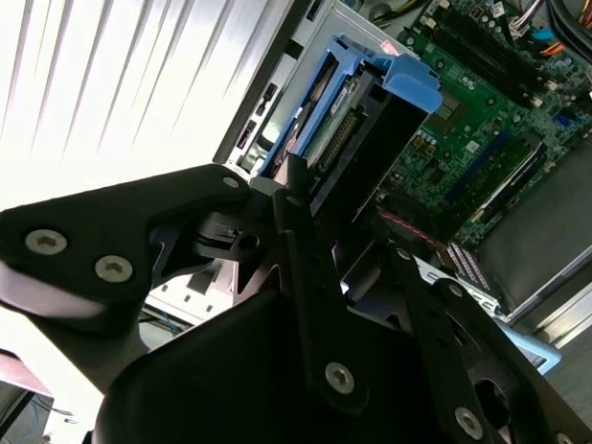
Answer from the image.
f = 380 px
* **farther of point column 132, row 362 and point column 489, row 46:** point column 489, row 46
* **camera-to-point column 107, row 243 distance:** 0.073 m
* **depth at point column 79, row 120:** 0.484 m
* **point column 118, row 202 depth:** 0.083 m
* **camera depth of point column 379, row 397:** 0.071 m
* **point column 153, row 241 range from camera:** 0.088 m
